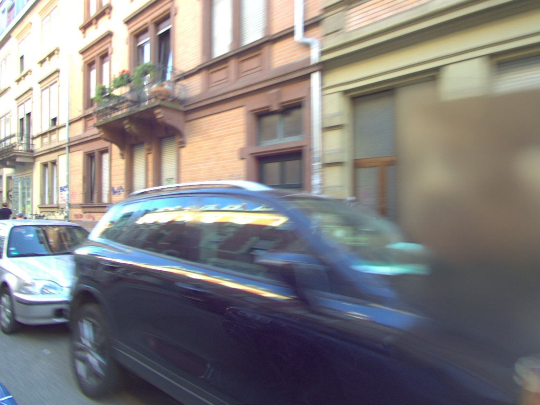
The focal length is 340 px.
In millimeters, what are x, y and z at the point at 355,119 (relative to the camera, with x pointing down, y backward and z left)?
(-1500, -6409, -1584)

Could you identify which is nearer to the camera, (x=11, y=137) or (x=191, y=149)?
(x=191, y=149)

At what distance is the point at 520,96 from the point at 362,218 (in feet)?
14.6

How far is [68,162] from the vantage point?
43.3 ft

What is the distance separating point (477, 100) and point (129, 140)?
30.3 ft

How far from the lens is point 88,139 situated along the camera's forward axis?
12.0m

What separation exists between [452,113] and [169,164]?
7.04 metres

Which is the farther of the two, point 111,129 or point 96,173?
point 96,173

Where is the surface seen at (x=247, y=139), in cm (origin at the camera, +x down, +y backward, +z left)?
(-135, -746, 51)

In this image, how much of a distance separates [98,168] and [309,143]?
28.9 feet

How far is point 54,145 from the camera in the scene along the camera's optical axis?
14.1 metres

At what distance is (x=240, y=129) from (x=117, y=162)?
5.49 meters

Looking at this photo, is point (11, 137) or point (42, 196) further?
point (11, 137)

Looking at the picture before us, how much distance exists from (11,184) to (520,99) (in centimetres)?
2322

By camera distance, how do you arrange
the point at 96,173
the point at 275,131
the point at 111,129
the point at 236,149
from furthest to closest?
the point at 96,173 → the point at 111,129 → the point at 275,131 → the point at 236,149

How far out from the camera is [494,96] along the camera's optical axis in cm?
493

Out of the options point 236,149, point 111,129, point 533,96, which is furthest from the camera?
point 111,129

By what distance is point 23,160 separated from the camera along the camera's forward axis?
15.3 m

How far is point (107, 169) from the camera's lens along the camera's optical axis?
38.4ft

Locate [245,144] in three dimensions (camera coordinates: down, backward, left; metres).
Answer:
(-1.26, -7.55, 0.56)

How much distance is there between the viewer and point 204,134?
835cm

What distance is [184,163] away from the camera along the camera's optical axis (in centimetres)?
886

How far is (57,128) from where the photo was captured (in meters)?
13.9
